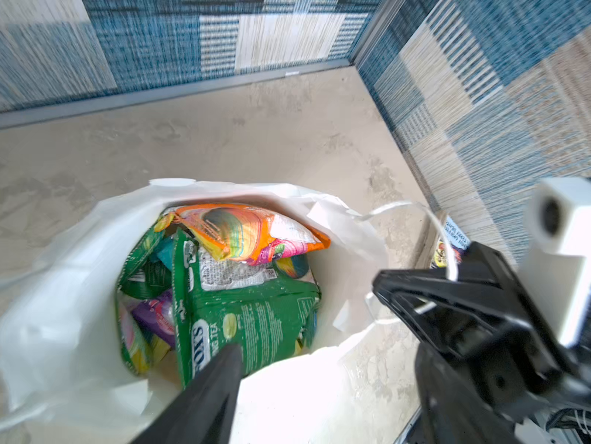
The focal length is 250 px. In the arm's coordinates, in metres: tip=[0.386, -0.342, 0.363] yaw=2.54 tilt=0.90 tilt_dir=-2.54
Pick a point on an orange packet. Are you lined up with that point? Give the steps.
Orange packet: at (245, 234)
Where the gripper would land if lowered vertically: (255, 333)
Error right in the picture ≈ -0.019 m
Error up in the picture ≈ 0.075 m
Picture right, in the arm's axes = (cos(yaw), sin(yaw)) = (cos(2.54), sin(2.54)) = (-0.824, 0.566)
Picture up, in the arm's axes = (-sin(yaw), cos(yaw)) = (-0.566, -0.824)
Move = error right * picture right + error up * picture up = -0.019 * (-0.824, 0.566) + 0.075 * (-0.566, -0.824) = (-0.027, -0.073) m
Target = tip + move = (0.386, -0.342) + (-0.027, -0.073) = (0.359, -0.415) m
Distance to move = sqrt((-0.027)^2 + (-0.073)^2) = 0.078 m
Lined up (within 0.02 m)? 0.078 >= 0.02, so no
